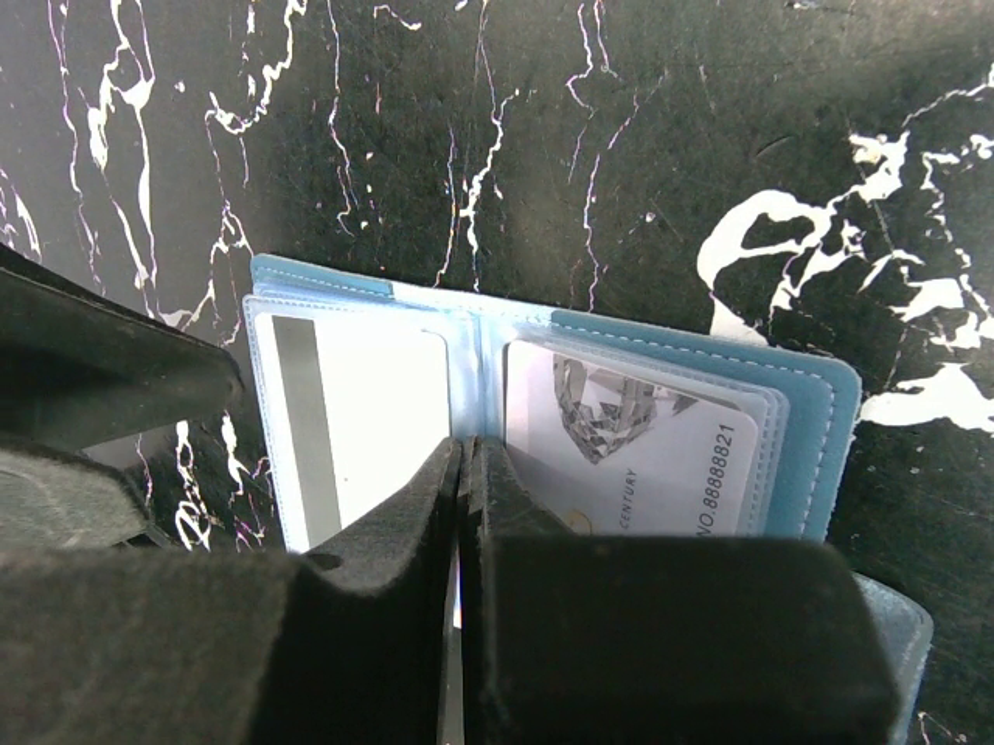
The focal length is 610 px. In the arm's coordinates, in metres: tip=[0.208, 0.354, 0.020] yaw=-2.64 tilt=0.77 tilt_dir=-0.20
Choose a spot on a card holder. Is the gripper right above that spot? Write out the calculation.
Card holder: at (381, 311)
Going straight down, the gripper lands at: (480, 436)
Gap right in the image ~ -0.020 m
Gap up in the image ~ 0.032 m
Image right, in the arm's axes = (cos(yaw), sin(yaw)) = (cos(-2.64), sin(-2.64)) = (-0.877, -0.481)
Image up, in the arm's axes = (-sin(yaw), cos(yaw)) = (0.481, -0.877)
Move = gap right * image right + gap up * image up = -0.020 * (-0.877, -0.481) + 0.032 * (0.481, -0.877) = (0.033, -0.018) m
Goal = tip + move = (0.208, 0.354) + (0.033, -0.018) = (0.241, 0.336) m
Distance to move = sqrt(0.033**2 + (-0.018)**2) = 0.038 m
Lined up (within 0.02 m)? 0.038 >= 0.02, so no
